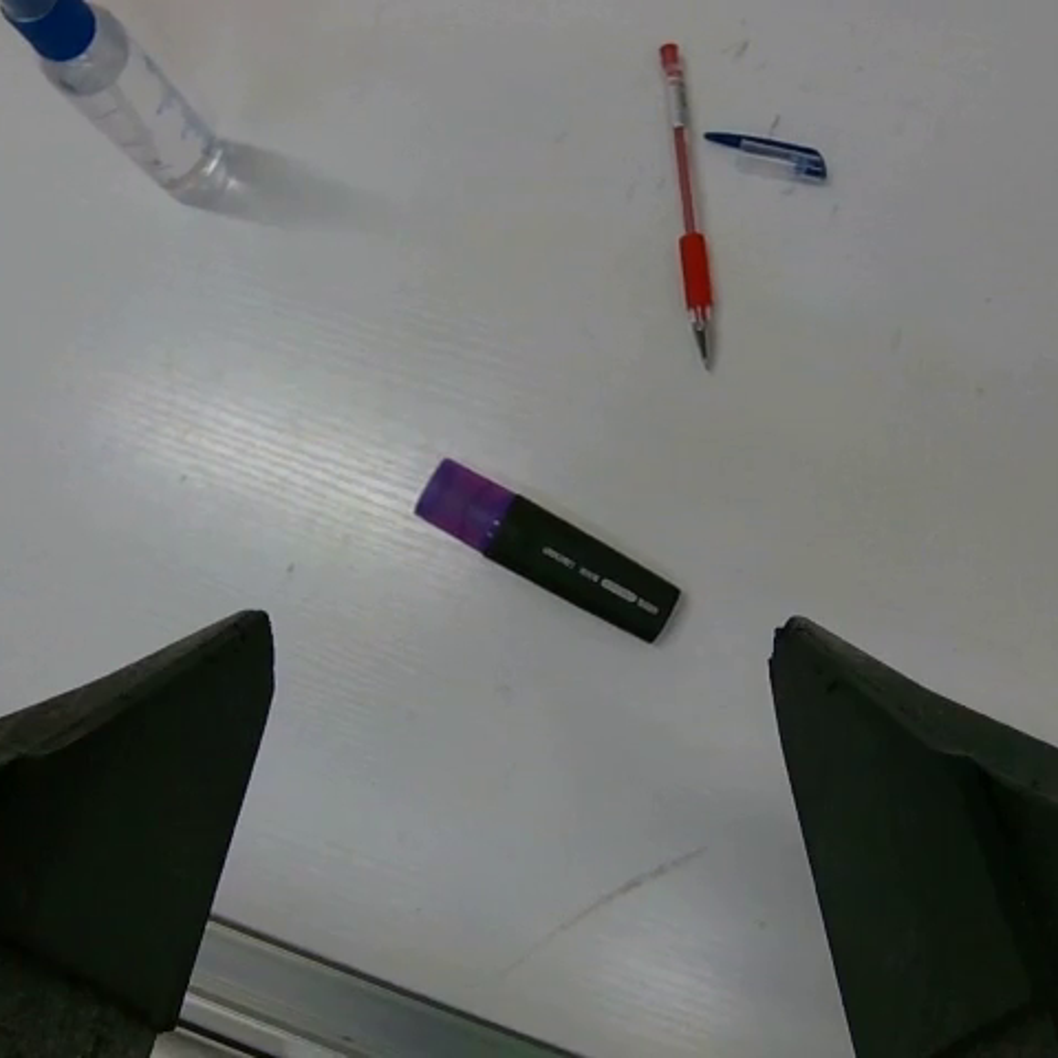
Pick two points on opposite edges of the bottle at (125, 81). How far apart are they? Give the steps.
True size ≈ 3.0 cm
Edge pixels: (90, 118), (149, 58)
Size in pixels = √((149 − 90)² + (118 − 58)²) = 84 px
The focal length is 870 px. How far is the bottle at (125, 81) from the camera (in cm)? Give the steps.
Distance from the camera = focal length × true size ÷ size in pixels = 870 × 3.0 ÷ 84 = 31.1 cm
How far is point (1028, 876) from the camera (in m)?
0.07
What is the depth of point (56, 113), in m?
0.38
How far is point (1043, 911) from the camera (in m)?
0.07
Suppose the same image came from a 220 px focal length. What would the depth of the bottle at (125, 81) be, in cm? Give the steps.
Distance from the camera = focal length × true size ÷ size in pixels = 220 × 3.0 ÷ 84 = 7.9 cm
